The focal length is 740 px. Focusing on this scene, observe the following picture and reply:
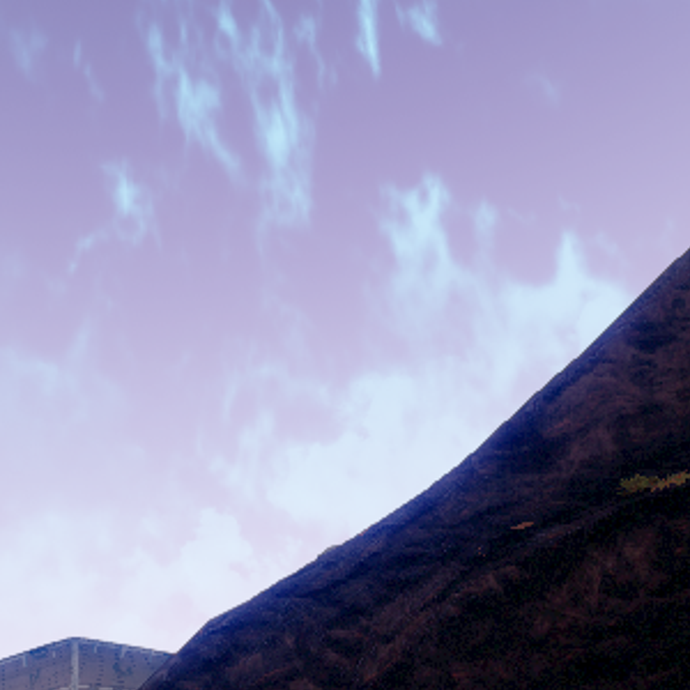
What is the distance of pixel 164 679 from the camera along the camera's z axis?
12.4 metres

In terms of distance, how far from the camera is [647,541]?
8413mm

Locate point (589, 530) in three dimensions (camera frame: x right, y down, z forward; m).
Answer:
(3.18, 2.42, 9.12)

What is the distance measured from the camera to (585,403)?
13.4 meters

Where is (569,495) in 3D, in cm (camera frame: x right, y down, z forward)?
(361, 246, 1140)

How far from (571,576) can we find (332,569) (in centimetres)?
581

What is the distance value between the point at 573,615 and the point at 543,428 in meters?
5.58

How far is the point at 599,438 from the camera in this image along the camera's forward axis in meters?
12.6

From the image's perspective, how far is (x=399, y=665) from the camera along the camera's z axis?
942 cm

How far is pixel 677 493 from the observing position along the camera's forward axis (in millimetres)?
8828

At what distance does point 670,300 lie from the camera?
14.0 metres

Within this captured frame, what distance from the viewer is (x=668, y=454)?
1118 cm

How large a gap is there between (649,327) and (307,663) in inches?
343

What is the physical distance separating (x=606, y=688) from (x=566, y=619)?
1.27 m

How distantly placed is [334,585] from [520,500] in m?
3.63

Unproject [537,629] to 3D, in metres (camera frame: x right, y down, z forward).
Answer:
(2.35, 3.47, 8.42)

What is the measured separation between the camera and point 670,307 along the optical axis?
1382 cm

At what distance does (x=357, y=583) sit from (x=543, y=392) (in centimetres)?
527
